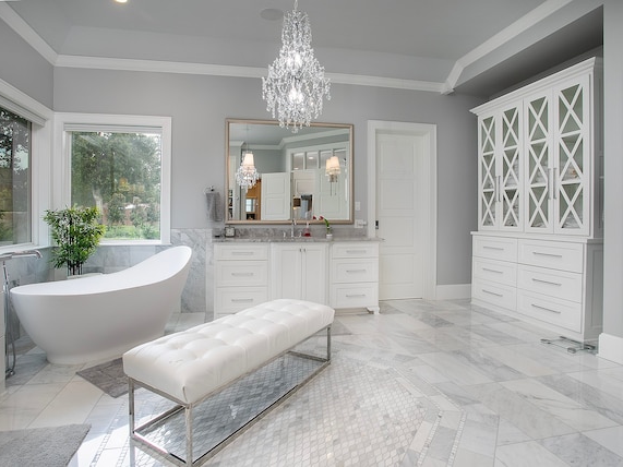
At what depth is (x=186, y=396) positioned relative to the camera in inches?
58.3

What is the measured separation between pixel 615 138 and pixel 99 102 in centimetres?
474

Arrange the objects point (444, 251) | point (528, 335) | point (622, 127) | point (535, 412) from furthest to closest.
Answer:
point (444, 251) > point (528, 335) > point (622, 127) > point (535, 412)

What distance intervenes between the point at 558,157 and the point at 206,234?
143 inches

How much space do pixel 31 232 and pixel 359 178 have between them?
3.48 m

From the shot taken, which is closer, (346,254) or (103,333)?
(103,333)

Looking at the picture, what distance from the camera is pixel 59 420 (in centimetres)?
192

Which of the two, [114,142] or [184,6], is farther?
[114,142]

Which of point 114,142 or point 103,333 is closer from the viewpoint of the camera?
point 103,333

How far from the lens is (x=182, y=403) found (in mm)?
1508

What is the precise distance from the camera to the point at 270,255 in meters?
3.78

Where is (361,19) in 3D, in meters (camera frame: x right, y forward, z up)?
(0.49, 3.49, 2.08)

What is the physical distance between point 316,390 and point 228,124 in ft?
10.0

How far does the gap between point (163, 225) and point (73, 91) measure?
165cm

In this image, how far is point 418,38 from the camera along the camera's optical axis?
12.7ft

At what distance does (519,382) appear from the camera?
7.37 ft

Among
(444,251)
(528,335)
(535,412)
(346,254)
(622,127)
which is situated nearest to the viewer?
(535,412)

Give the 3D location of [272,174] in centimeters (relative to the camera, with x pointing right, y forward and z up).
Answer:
(-45, 419, 69)

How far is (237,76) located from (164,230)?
192 cm

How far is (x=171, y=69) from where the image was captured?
4019 mm

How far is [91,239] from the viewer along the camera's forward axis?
11.6 feet

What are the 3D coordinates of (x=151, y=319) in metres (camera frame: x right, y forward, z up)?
(-1.27, 2.93, -0.68)

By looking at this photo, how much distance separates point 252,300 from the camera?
12.3 ft
